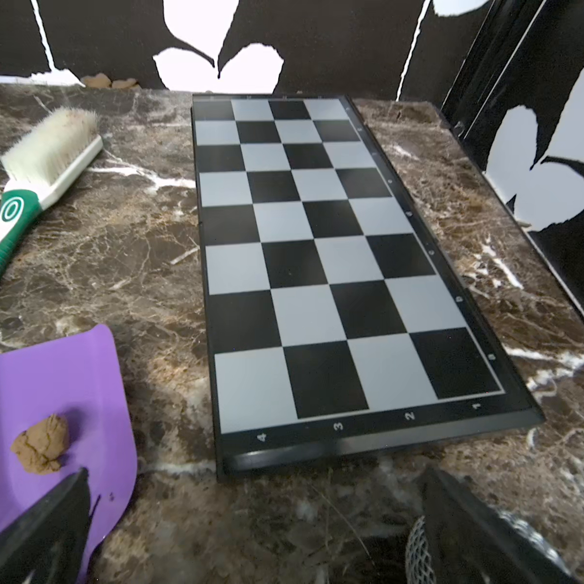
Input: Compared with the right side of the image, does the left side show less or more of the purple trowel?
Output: more
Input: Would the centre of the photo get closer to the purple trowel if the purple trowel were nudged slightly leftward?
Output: no
